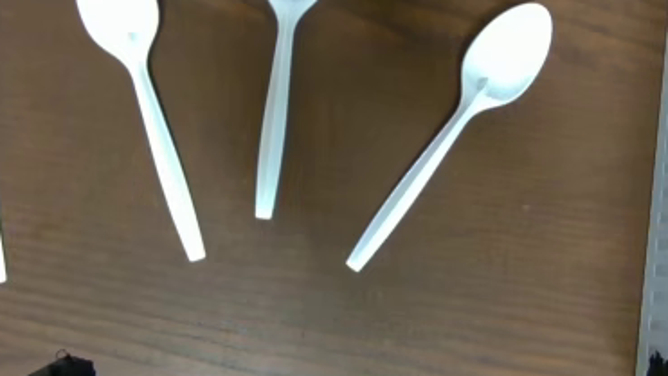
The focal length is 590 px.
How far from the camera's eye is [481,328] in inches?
11.59

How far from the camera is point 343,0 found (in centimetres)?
31.4

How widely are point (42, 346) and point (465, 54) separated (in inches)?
10.04

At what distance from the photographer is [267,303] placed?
29.2cm

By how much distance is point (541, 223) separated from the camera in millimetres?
303

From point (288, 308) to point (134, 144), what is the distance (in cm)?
11.3

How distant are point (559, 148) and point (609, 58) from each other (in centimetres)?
6.1

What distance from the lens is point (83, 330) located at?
11.26 inches

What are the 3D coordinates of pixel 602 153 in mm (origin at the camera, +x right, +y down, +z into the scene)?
(146, -19, 310)

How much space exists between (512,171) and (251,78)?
145 millimetres

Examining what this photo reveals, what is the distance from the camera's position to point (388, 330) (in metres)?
0.29

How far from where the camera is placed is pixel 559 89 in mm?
313

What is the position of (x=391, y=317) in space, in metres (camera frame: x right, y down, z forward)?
(0.029, 0.065, 0.293)

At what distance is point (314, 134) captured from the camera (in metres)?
0.30

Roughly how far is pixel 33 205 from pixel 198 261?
0.277 feet

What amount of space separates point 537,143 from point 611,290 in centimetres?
8.7

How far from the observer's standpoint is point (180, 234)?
0.29m

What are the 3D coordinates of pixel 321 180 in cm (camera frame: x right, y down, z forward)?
(-0.6, -0.4, 30.0)
